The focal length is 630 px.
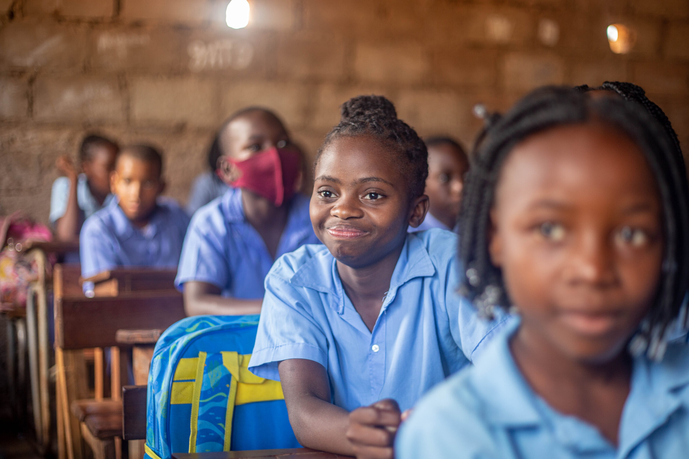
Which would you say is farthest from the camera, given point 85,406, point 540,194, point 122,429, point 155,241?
point 155,241

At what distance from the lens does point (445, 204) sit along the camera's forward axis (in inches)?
122

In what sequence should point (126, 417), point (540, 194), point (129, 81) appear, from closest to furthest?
point (540, 194), point (126, 417), point (129, 81)

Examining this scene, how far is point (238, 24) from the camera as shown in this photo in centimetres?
421

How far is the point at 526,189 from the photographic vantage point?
735 mm

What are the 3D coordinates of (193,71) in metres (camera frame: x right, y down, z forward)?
(-1.09, -1.14, 4.52)

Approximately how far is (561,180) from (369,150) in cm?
76

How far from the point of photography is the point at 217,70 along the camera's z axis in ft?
14.9

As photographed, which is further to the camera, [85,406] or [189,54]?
[189,54]

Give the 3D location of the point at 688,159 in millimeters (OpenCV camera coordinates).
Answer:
(2999, -614, 5445)

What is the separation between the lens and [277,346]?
1.36 metres

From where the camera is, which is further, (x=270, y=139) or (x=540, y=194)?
(x=270, y=139)

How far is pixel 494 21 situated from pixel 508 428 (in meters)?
4.78

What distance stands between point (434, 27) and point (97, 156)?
2.70 m

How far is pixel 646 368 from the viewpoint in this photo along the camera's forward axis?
2.72 feet

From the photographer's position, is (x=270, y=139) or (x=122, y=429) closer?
(x=122, y=429)

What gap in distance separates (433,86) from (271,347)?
13.0 ft

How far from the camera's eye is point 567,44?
5152mm

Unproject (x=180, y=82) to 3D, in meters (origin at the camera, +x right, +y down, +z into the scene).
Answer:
(-1.19, -1.06, 4.52)

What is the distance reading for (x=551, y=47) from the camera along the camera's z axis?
514 centimetres

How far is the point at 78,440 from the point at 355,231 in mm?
1719

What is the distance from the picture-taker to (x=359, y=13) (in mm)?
4758

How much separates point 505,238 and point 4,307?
11.6ft
